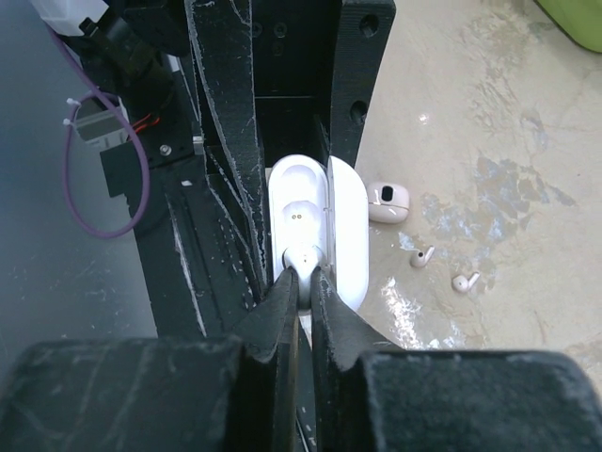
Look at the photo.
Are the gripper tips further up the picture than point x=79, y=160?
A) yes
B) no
B
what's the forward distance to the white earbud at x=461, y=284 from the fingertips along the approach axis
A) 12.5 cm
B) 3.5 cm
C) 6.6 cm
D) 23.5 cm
A
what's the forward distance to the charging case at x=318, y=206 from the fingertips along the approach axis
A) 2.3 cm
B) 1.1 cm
A
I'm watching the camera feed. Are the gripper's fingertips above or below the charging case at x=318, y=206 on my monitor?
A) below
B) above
A
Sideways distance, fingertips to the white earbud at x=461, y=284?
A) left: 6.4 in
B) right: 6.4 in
B
